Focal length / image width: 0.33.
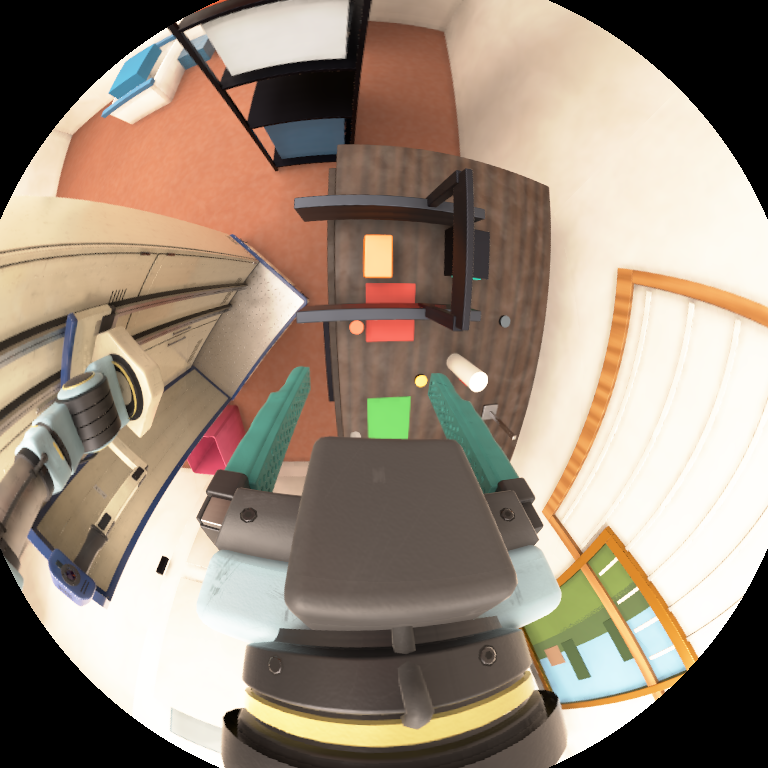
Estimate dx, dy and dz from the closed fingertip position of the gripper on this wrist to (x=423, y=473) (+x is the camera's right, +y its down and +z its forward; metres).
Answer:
(0.016, 0.018, -0.126)

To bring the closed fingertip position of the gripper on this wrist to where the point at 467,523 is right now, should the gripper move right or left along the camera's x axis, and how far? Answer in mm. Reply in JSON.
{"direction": "right", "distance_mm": 22}

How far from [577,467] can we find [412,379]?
1.970 ft

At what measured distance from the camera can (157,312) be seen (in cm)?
51.4

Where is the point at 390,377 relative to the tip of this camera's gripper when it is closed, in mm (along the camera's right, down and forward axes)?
(23, -12, 383)

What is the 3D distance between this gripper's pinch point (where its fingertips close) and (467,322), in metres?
0.166

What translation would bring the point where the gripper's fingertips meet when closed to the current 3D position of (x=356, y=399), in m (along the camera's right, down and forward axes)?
(-0.052, 0.037, 0.393)

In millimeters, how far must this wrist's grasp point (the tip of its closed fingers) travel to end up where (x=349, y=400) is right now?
400

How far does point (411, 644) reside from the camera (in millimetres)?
22

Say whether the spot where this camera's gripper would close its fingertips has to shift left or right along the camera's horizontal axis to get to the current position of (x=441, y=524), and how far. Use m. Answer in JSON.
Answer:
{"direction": "right", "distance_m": 0.018}

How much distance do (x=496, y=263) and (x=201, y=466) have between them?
6.044ft

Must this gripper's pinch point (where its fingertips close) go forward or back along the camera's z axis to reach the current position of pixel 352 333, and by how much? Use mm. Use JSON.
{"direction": "forward", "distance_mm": 333}

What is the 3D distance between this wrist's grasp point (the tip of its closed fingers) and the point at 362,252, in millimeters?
372

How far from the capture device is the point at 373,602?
0.070ft

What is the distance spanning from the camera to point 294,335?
1398mm

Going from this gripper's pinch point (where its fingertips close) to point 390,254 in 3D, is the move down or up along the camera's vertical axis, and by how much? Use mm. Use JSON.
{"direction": "up", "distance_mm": 226}

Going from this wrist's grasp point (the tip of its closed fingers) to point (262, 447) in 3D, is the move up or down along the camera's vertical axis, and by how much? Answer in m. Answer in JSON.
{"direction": "down", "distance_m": 0.027}

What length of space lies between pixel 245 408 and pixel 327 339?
1.240m

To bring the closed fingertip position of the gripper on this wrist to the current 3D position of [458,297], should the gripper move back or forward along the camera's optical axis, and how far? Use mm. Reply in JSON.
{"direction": "forward", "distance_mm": 111}

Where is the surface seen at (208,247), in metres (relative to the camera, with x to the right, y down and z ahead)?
(-0.577, -0.449, 0.601)
